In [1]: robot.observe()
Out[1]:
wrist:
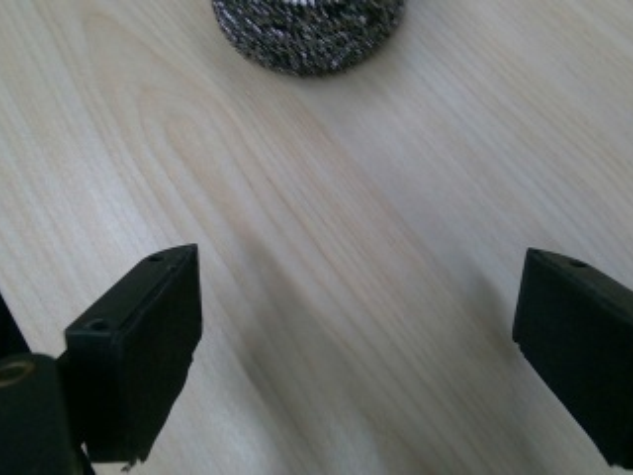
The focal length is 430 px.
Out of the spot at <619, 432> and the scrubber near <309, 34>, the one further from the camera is the scrubber near <309, 34>.
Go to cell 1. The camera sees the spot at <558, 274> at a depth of 75 millimeters.
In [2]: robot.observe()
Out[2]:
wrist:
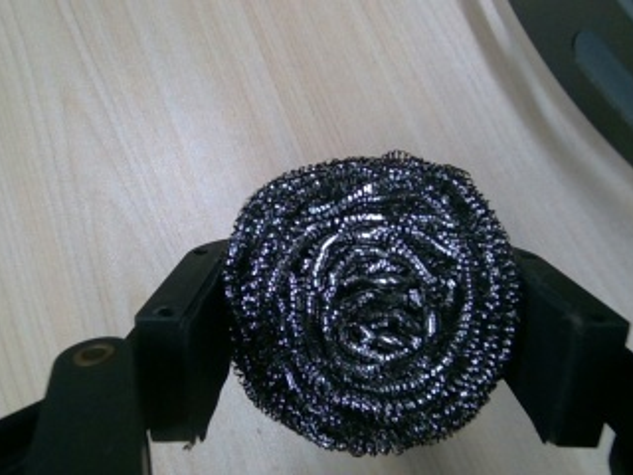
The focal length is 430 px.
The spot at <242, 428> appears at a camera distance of 149 millimeters.
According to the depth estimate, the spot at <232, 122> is 160 millimeters from the camera.
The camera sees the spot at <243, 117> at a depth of 159 millimeters.
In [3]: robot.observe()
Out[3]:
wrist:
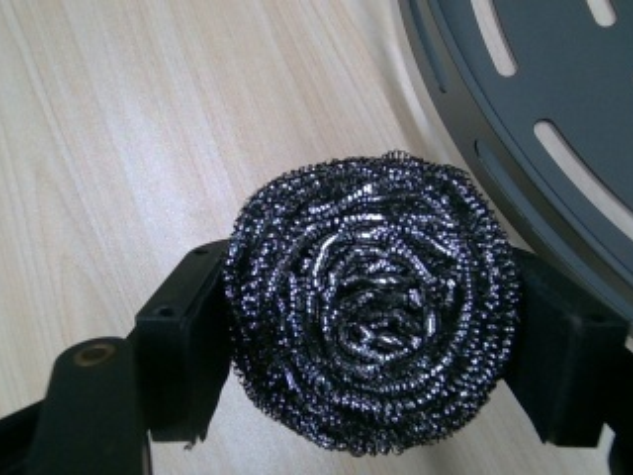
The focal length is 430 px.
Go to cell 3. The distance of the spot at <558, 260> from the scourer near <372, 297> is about 108 millimeters.
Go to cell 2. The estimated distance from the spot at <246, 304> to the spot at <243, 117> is 108 millimeters.
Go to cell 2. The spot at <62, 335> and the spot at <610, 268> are 194 millimeters apart.
